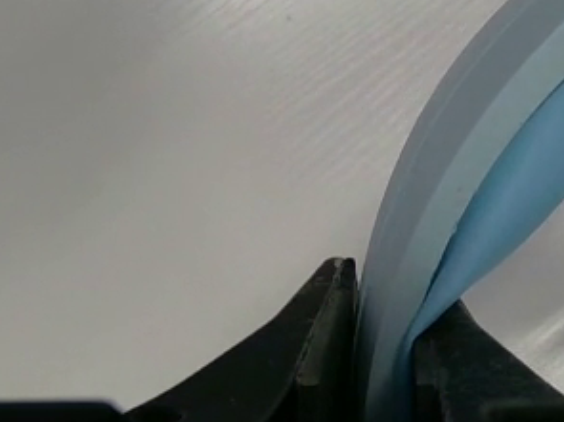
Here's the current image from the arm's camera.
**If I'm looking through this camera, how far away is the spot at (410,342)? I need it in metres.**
0.105

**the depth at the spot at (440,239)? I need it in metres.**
0.103

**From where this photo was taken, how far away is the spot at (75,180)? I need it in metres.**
0.305

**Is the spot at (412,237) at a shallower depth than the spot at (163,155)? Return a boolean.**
True

